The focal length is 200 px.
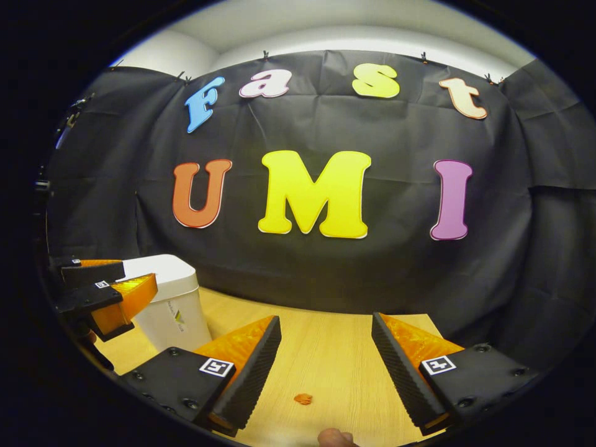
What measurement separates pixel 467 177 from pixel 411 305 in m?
0.548

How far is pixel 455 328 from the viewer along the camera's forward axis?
1.527ft

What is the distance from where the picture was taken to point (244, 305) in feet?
2.119

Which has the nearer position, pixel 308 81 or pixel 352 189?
pixel 352 189

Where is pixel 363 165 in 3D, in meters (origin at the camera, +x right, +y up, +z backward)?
(0.197, 0.206, -0.564)

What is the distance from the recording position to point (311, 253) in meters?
0.595

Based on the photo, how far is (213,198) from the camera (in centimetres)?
67.6

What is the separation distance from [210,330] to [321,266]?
1.399 ft

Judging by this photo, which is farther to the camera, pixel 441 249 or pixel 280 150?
pixel 280 150

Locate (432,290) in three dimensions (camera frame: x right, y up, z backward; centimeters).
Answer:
(43.6, -25.2, -50.8)

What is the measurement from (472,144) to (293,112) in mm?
701

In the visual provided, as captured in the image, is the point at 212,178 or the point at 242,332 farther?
the point at 212,178

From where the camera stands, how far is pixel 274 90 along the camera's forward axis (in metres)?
0.668

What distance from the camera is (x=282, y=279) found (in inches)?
24.74

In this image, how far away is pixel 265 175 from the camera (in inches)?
25.10

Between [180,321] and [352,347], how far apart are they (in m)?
0.440

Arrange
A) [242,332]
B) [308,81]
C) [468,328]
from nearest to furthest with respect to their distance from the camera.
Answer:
[242,332] < [468,328] < [308,81]

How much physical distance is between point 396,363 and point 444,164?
678mm

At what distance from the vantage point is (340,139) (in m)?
0.590

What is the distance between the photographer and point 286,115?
2.095 feet

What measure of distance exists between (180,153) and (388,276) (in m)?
0.995

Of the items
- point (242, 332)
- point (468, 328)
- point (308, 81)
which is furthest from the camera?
point (308, 81)

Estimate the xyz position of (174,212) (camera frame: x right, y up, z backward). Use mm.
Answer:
(-523, 57, -717)
